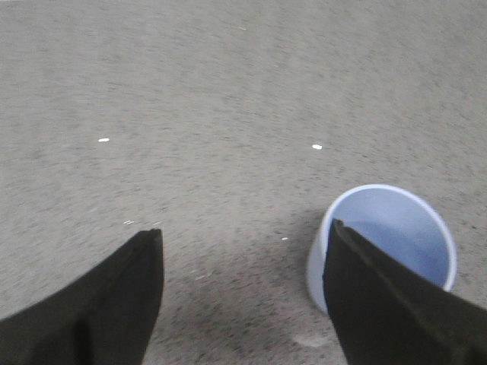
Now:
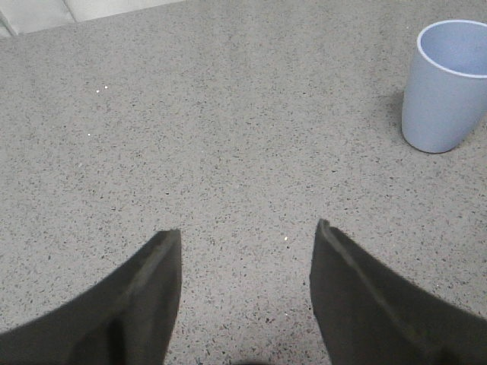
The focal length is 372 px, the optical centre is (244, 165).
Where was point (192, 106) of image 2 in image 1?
[232, 152]
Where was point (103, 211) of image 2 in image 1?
hidden
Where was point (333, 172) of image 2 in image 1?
hidden
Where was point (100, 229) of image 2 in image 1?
hidden
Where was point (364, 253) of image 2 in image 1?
on the gripper
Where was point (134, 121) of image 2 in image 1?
[163, 159]
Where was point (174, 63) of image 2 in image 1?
[215, 84]
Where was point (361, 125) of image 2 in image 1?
hidden
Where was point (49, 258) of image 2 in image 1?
hidden
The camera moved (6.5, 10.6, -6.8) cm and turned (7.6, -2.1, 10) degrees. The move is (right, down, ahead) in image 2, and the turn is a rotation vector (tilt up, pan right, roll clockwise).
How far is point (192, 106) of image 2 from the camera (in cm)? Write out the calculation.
Same point in image 1: (232, 152)
Lens distortion: small
With the camera's turn undone = (232, 152) rotated by (-7.6, 2.1, -10) degrees = (248, 202)
Disparity in y = 202 - 106 = 96 px
Pixels from centre = 202 - 165 = 37 px
Depth = (focal length · move down - pixels from centre · move ahead) / disparity = (372 · 10.6 - 37 · (-6.8)) / 96 = (3943.2 - (-251.6)) / 96 = 4194.8 / 96 = 43.7 cm
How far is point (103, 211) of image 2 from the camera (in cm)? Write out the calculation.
Same point in image 1: hidden, so can't triangulate
Estimated depth ≈ 35.6 cm
